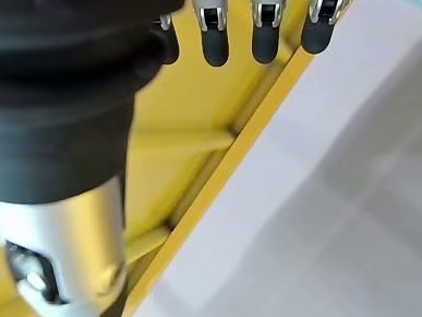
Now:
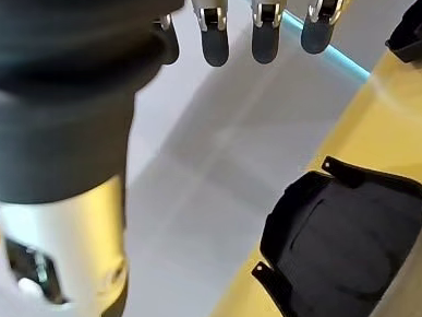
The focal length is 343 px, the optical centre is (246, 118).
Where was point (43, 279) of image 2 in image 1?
on the gripper
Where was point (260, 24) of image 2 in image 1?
on the gripper
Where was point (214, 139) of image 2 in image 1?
[375, 165]
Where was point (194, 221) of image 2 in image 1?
[349, 254]
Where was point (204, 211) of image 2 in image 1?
[360, 245]
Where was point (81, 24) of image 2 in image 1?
on the gripper
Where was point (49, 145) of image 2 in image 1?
on the gripper
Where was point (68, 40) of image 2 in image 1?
on the gripper
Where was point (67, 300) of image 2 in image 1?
on the gripper
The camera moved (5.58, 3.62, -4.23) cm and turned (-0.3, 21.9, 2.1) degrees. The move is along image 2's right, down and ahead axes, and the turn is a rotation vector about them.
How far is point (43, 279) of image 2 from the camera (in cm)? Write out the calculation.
Same point in image 1: it moves with the camera, so can't triangulate
Depth by eye: about 7.0 cm
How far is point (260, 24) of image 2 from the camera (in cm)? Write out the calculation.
Same point in image 1: it moves with the camera, so can't triangulate
Depth by eye: about 17.3 cm
